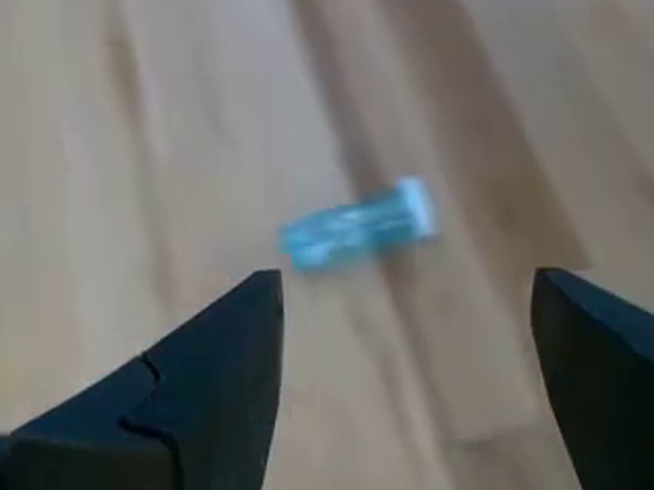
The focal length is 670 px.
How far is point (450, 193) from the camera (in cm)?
31.0
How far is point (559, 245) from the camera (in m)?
0.294
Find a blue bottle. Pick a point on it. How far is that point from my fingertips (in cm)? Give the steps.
Where the fingertips would meet: at (420, 293), depth ≈ 10.9 cm
Blue bottle: at (348, 232), depth ≈ 29.6 cm
Ahead = object depth − fingertip depth = 29.6 − 10.9 = 18.7 cm
Right of the fingertips ≈ -1.3 cm
Down from the fingertips ≈ 0.5 cm
Distance = √(ahead² + right² + down²) = √(18.7² + (-1.3)² + 0.5²) = 18.8 cm
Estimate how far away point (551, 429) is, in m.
0.263
